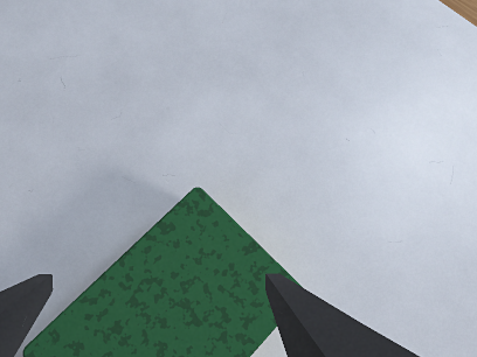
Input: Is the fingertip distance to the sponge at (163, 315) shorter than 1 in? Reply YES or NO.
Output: NO
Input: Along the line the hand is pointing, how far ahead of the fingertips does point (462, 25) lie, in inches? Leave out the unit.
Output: 6.9
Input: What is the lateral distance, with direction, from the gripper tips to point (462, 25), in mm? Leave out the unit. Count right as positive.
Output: 188
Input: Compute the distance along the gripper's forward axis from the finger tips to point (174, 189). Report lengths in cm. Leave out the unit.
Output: 12.1
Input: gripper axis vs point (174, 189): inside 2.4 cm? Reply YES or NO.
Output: YES
